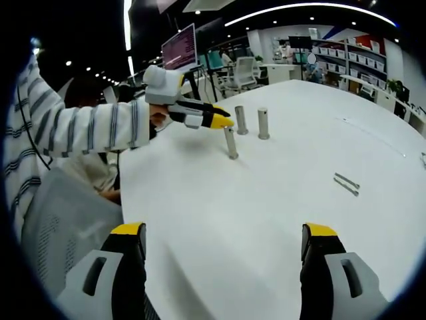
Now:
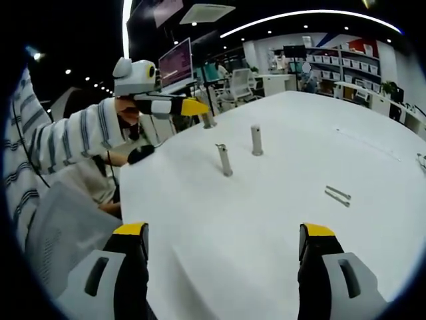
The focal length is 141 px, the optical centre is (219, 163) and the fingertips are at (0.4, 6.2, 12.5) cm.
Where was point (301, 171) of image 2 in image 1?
[308, 156]
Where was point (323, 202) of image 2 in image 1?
[331, 190]
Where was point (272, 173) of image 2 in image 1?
[279, 157]
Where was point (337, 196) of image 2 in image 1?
[345, 184]
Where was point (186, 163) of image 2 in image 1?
[190, 147]
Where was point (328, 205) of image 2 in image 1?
[336, 194]
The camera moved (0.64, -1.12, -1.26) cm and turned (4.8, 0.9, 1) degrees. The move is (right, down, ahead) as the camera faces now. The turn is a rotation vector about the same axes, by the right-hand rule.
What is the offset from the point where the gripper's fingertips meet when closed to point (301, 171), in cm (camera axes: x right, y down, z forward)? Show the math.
In image 1: (308, 156)
Lens distortion: too large to triangulate
Depth by eye ≈ 23.6 cm
Right of the camera ≈ 15.4 cm
Down from the camera ≈ 1.5 cm
From the fingertips = (right, down, depth) - fingertips = (15.4, 1.5, 23.6) - (0.4, 6.2, 12.5) = (15.0, -4.7, 11.1) cm
Between the fingers? no
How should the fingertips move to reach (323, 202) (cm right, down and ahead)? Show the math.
In image 1: (331, 190)
Lens distortion: too large to triangulate
Depth by eye ≈ 16.9 cm
Right of the camera ≈ 16.1 cm
Down from the camera ≈ 6.1 cm
From the fingertips = (right, down, depth) - fingertips = (16.1, 6.1, 16.9) - (0.4, 6.2, 12.5) = (15.7, -0.1, 4.4) cm
Between the fingers? no
